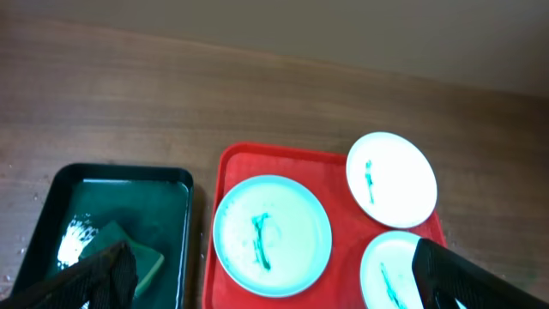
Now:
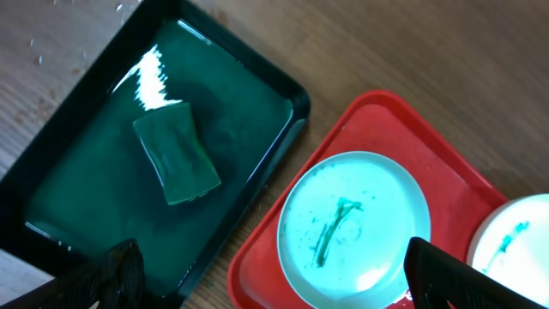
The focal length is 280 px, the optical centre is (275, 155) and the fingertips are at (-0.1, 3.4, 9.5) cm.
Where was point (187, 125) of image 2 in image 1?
[119, 233]
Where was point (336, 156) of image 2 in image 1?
[229, 194]
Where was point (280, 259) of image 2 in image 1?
[239, 282]
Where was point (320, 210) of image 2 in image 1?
[243, 234]
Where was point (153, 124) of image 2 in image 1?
[94, 245]
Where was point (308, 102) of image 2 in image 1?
[188, 174]
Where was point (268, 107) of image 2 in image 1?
[170, 194]
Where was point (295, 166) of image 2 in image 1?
[208, 218]
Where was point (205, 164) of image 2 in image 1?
[145, 250]
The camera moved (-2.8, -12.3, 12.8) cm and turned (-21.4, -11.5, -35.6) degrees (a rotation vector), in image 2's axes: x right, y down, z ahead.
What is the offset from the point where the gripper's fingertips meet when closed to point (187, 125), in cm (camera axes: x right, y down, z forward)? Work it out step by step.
Same point in image 1: (119, 233)
Lens distortion: small
Corrected for the turn = (119, 233) rotated by (21.4, 11.5, 35.6) degrees = (197, 48)
Shift in y = 48 - 125 = -77 px
Pixels from centre = 48 - 155 = -107 px
Depth = (focal length · move down - pixels from centre · move ahead) / shift = (280 · (-12.3) - (-107) · 12.8) / (-77) = (-3444 - (-1369.6)) / (-77) = -2074.4 / (-77) = 26.9 cm
Right of the camera = (x - centre x) · depth / focal length = (187 - 275) · 26.9 / 280 = -8.5 cm
Down from the camera = (y - centre y) · depth / focal length = (125 - 155) · 26.9 / 280 = -2.9 cm
From the fingertips = (right, down, depth) - fingertips = (-8.5, -2.9, 26.9) - (-0.1, 3.4, 9.5) = (-8.4, -6.3, 17.4) cm
Would closing now pinch that exact spot? no
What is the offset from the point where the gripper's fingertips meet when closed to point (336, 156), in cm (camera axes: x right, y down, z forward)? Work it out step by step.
Same point in image 1: (229, 194)
Lens distortion: small
Corrected for the turn = (229, 194) rotated by (21.4, 11.5, 35.6) degrees = (300, 77)
Shift in y = 77 - 156 = -79 px
Pixels from centre = 77 - 155 = -78 px
Depth = (focal length · move down - pixels from centre · move ahead) / shift = (280 · (-12.3) - (-78) · 12.8) / (-79) = (-3444 - (-998.4)) / (-79) = -2445.6 / (-79) = 31.0 cm
Right of the camera = (x - centre x) · depth / focal length = (336 - 275) · 31.0 / 280 = 6.8 cm
Down from the camera = (y - centre y) · depth / focal length = (156 - 155) · 31.0 / 280 = 0.1 cm
From the fingertips = (right, down, depth) - fingertips = (6.8, 0.1, 31.0) - (-0.1, 3.4, 9.5) = (6.9, -3.3, 21.5) cm
Would closing now pinch that exact spot? no
